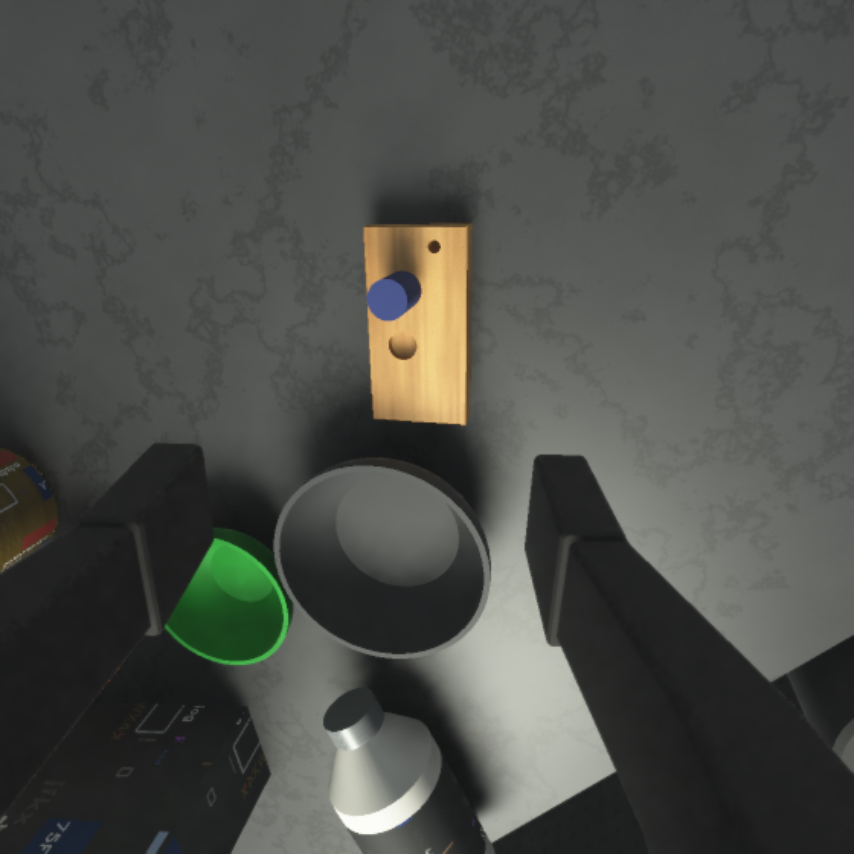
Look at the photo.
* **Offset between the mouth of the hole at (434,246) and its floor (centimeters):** 0.7 centimeters
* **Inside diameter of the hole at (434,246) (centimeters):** 0.5 centimeters
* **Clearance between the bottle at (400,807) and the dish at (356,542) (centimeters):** 3.5 centimeters
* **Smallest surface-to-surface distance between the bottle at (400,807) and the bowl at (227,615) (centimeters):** 4.4 centimeters
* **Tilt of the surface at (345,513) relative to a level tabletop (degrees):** 2°
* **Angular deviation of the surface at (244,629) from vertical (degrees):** 41°
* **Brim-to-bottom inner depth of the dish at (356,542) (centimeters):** 3.2 centimeters
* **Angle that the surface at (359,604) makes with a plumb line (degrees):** 35°
